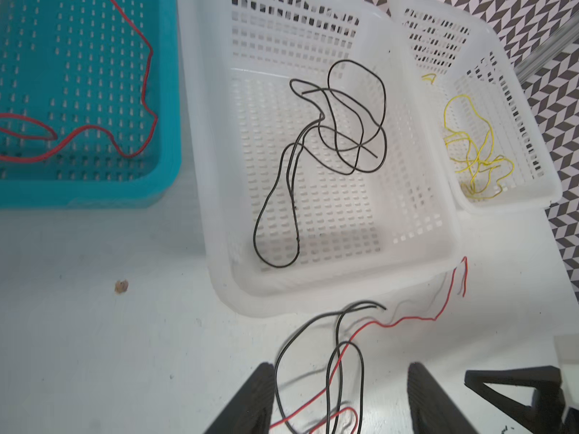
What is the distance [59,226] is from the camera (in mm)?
277

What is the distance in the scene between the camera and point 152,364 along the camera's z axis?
24.8 cm

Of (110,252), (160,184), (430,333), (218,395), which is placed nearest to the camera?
(160,184)

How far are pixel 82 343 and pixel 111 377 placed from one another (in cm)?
3.8

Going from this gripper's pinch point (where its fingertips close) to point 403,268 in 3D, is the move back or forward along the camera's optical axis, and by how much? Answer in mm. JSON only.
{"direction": "forward", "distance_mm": 145}

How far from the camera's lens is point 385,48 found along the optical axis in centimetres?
35.2

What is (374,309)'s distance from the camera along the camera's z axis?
318 mm

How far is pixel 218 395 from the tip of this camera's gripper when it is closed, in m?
0.208

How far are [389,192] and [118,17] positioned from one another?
0.409 m

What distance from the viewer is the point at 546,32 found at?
49.1cm

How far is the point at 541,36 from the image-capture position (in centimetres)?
50.0

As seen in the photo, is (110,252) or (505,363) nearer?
(110,252)

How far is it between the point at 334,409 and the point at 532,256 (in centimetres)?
62.2

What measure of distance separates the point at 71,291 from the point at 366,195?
0.352 m

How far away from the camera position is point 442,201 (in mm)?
272

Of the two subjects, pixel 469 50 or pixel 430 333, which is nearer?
pixel 430 333

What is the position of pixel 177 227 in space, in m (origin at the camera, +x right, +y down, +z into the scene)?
(-0.122, 0.013, 0.302)

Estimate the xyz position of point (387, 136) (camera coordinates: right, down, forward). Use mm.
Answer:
(148, -111, 351)

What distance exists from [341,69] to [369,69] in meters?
0.049

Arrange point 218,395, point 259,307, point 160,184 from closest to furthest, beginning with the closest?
point 259,307 → point 160,184 → point 218,395

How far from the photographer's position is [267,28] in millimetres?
357

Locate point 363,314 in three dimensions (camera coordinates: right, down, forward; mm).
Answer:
(101, 124, 311)

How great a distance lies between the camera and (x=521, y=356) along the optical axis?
33.8 cm

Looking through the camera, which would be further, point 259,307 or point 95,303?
point 95,303

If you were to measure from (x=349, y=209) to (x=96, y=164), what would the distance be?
11.87 inches

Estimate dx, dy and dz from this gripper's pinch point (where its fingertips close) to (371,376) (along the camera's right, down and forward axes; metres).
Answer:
(0.086, 0.132, 0.195)

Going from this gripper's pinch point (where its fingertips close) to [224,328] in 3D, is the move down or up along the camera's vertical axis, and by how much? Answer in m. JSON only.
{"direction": "down", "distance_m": 0.056}
